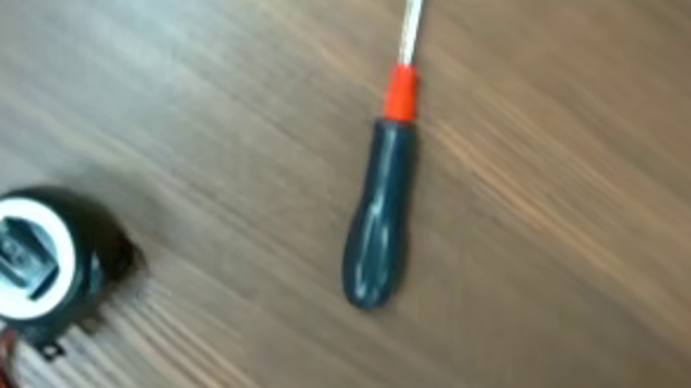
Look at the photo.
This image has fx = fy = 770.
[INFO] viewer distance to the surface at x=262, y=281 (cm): 32
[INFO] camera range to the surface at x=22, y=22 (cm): 32
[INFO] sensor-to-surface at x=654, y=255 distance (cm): 32
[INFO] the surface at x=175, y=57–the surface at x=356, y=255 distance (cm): 11
